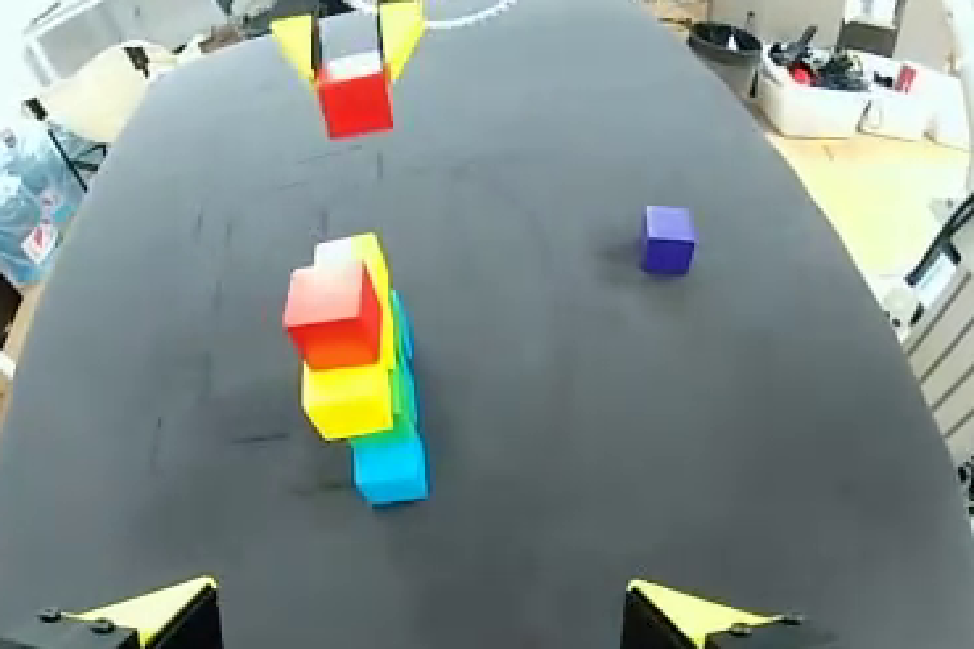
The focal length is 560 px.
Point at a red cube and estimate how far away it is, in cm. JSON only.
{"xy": [331, 320], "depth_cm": 19.9}
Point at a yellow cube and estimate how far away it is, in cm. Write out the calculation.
Position in the image: (349, 402)
Edges: (302, 402), (394, 402)
Size in pixels = 394 - 302 = 92 px
True size ≈ 3.7 cm
Depth = focal length · true size / size in pixels = 560 · 3.7 / 92 = 22.5 cm
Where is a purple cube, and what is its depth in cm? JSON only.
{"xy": [671, 236], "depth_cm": 30.3}
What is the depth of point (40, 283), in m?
1.763
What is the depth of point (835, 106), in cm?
132.7
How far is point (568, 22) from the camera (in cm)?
53.4
